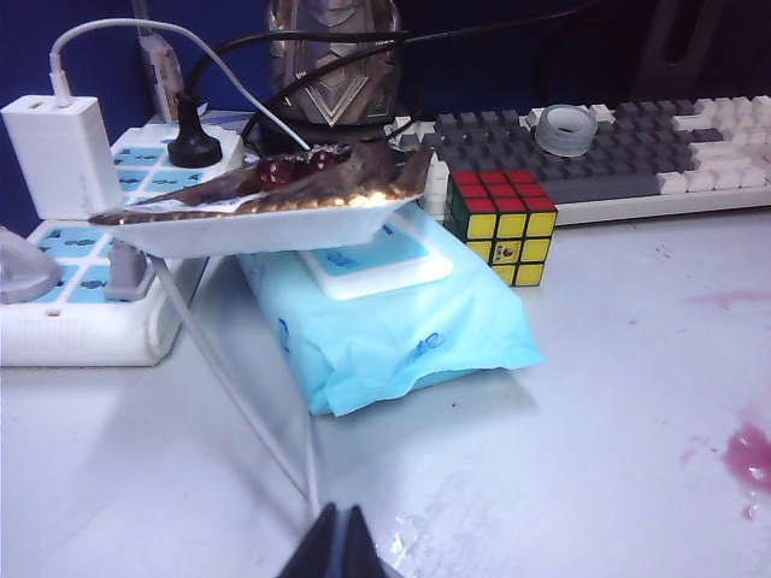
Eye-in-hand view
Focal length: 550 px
If the gripper's shell got scuffed by the power strip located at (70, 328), which side, right or left in the camera's view, would the scuff least likely be on? Answer: right
If a vertical line swept across the image from left to right, which would it hit last: the power strip or the pale blue soft packet located at (359, 352)? Answer: the pale blue soft packet
